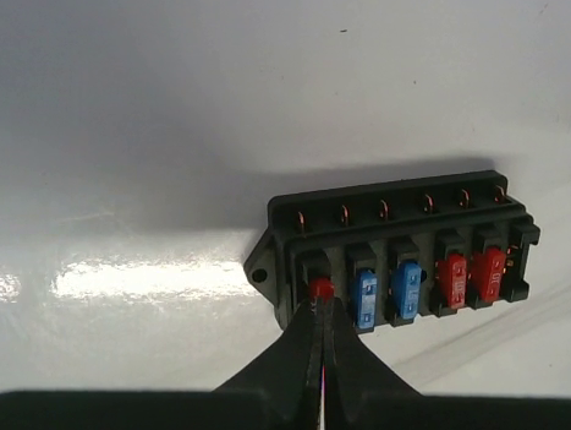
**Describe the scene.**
A black fuse box holding red and blue blade fuses sits on a glossy, pale surface. Dark gripper fingers reach in from the bottom edge toward the leftmost red fuse. A bright reflection shines on the surface to the left.

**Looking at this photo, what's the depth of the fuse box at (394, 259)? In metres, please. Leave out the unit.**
0.154

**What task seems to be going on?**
The gripper seems to be inserting or removing a fuse in the fuse box.

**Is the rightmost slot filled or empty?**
Empty

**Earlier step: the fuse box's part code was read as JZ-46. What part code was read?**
The part code read was JZ-46.

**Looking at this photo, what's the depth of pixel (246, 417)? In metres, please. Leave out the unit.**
0.034

